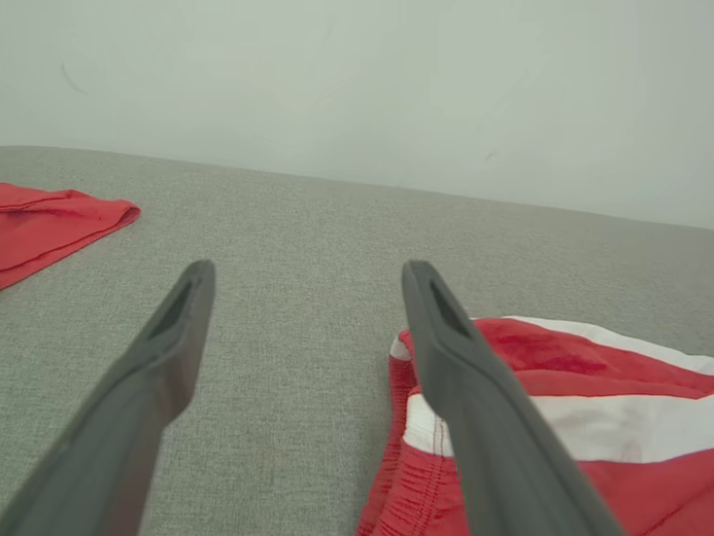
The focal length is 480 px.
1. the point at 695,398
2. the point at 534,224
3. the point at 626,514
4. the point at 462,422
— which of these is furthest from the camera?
the point at 534,224

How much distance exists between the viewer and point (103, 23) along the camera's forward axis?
0.492 m

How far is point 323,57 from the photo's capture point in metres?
0.557

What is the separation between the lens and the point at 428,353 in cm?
8.5

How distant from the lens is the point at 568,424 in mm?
242

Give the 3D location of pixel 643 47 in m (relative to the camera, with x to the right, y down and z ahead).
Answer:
(0.363, -0.280, 0.615)

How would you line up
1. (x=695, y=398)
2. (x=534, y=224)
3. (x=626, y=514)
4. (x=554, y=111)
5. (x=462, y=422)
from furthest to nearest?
(x=554, y=111) → (x=534, y=224) → (x=695, y=398) → (x=626, y=514) → (x=462, y=422)

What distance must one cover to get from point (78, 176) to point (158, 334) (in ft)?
1.219

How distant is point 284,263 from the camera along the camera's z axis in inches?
13.20

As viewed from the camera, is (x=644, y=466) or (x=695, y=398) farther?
(x=695, y=398)

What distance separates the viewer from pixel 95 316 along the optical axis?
0.858 ft

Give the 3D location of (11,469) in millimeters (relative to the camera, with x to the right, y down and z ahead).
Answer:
(-149, 88, 194)

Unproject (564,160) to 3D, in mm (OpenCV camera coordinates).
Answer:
(292, -154, 696)

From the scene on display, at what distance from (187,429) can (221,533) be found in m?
0.049

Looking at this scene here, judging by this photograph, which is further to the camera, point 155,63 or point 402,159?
point 402,159

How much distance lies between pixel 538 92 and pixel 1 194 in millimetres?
613

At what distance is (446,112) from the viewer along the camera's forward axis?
62.5 cm

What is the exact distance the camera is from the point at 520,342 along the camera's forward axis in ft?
0.944

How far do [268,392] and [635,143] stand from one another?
2.193 feet

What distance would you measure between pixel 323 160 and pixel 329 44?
0.152 meters

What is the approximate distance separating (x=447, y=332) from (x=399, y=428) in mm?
172

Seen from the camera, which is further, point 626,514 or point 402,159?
point 402,159

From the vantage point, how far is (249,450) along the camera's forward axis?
228 millimetres
